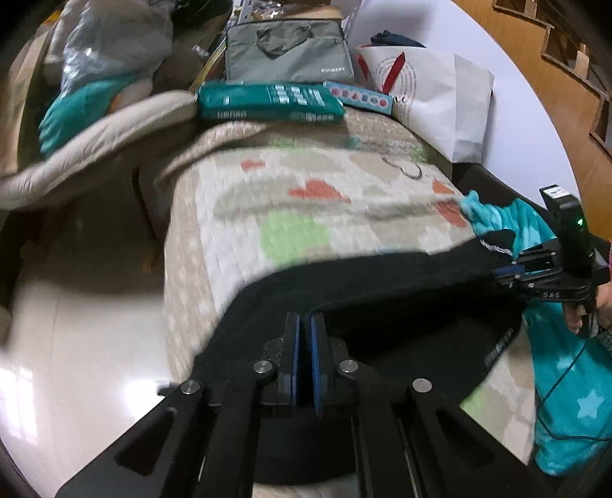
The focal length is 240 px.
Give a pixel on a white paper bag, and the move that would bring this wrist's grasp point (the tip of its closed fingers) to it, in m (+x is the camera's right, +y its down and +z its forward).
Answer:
(439, 100), offset (0.362, -0.458, 0.321)

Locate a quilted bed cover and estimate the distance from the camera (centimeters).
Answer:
(306, 207), 33.6 centimeters

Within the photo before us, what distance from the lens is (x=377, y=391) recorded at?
6.5 centimetres

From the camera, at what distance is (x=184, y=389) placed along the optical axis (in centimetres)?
6.5

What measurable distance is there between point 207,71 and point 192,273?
0.612m

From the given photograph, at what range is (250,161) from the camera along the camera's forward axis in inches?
15.27

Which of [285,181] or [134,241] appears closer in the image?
[285,181]

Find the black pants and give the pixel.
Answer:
(382, 290)

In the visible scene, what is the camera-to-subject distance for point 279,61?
512mm

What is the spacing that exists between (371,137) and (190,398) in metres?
0.642

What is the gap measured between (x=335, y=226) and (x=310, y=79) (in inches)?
19.73

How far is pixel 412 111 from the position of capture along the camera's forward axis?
525 mm

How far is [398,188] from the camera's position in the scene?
450 mm

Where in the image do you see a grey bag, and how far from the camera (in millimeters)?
[287, 57], 508 millimeters

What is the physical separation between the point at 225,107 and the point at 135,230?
507 mm

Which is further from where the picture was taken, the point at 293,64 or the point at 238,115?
the point at 293,64

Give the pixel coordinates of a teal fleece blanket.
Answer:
(565,383)

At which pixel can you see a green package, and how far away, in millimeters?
(267,102), 401 millimeters

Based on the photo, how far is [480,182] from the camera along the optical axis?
0.530 m

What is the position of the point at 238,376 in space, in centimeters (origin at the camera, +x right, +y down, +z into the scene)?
(-2.3, 4.1, 7.3)

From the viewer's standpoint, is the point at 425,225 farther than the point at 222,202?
Yes

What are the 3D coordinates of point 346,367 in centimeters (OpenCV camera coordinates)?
(1.5, 4.0, 7.8)

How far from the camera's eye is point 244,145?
435mm
